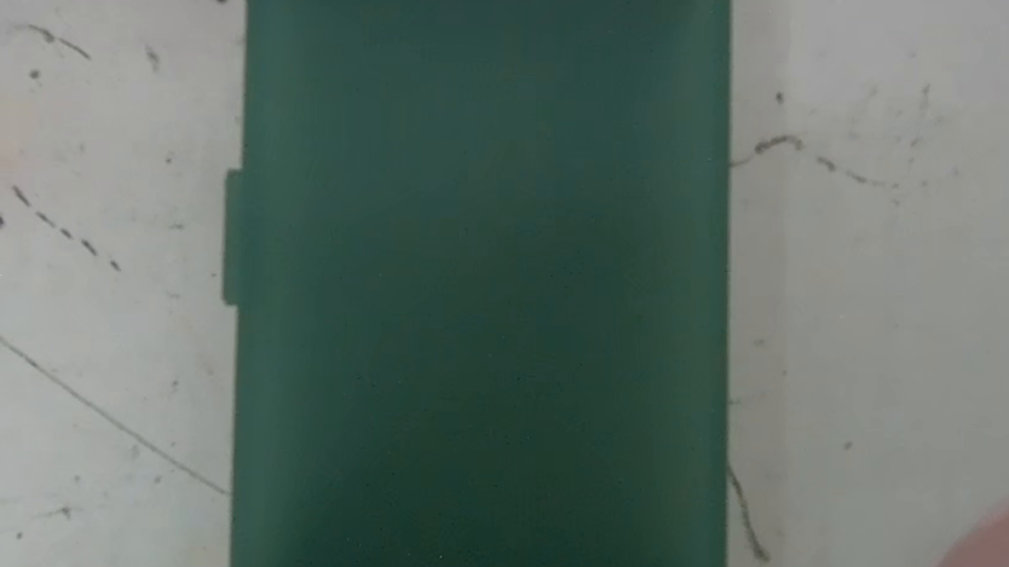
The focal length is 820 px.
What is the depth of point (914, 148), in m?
0.143
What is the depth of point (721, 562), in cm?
11.3
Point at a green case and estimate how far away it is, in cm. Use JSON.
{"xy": [480, 190], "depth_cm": 11.2}
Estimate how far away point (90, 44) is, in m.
0.136
